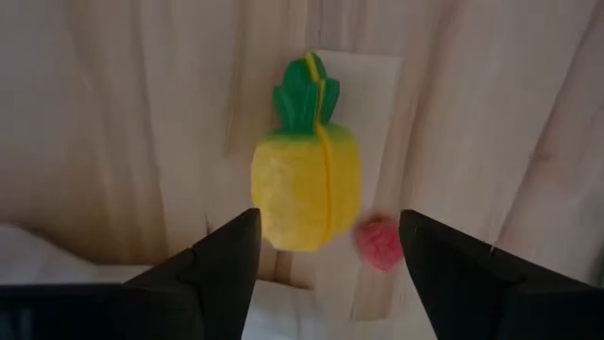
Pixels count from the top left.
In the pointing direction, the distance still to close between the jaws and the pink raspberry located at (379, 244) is 4.8 centimetres.
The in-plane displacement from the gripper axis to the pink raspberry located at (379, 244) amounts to 3.1 centimetres to the right and 3.9 centimetres down.
